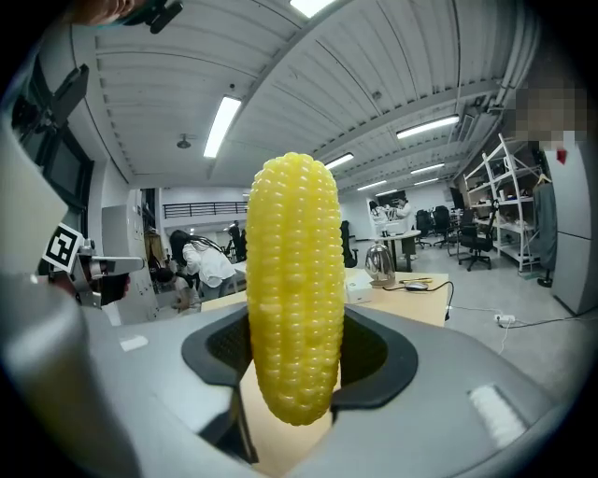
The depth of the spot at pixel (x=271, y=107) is 61.5 inches.
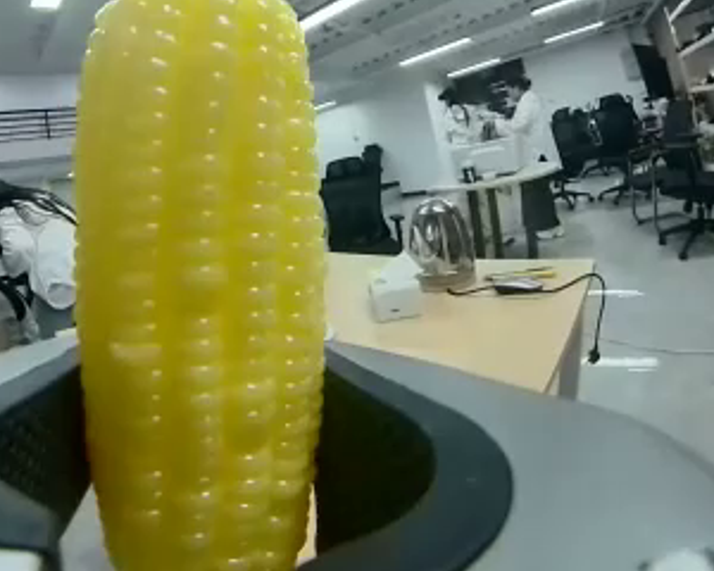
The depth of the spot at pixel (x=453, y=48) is 188.7 inches.
